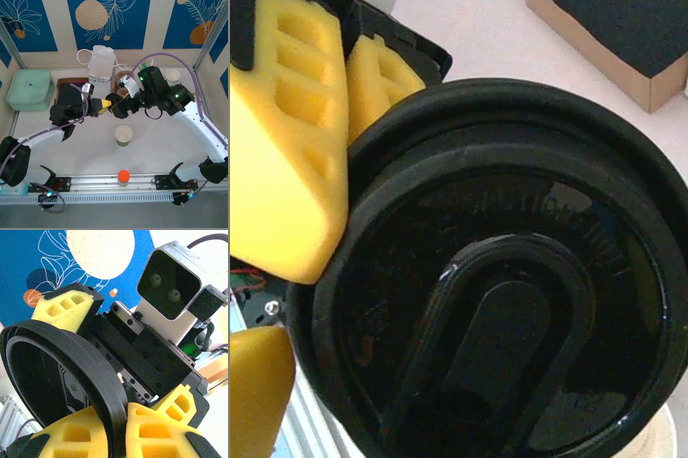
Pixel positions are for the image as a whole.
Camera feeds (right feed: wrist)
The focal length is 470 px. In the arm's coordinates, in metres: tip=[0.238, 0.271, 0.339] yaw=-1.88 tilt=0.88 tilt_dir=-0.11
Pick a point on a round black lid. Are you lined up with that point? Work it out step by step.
Round black lid: at (509, 292)
Spot straight below the gripper: (513, 352)
Offset right in the picture ≈ 0.003 m
Offset up in the picture ≈ 0.009 m
Picture right, in the arm's axes = (cos(yaw), sin(yaw)) = (cos(-1.88), sin(-1.88)) = (-0.304, -0.953)
Picture up, in the arm's axes = (-sin(yaw), cos(yaw)) = (0.953, -0.304)
Move = offset right × picture right + offset up × picture up = 0.003 × (-0.304, -0.953) + 0.009 × (0.953, -0.304) = (0.008, -0.006) m
New position = tip + move = (0.238, 0.271) + (0.008, -0.006) = (0.246, 0.265) m
Distance to move = √(0.008² + (-0.006)²) = 0.010 m
Lined up (within 0.02 m)? 0.010 < 0.02, so yes
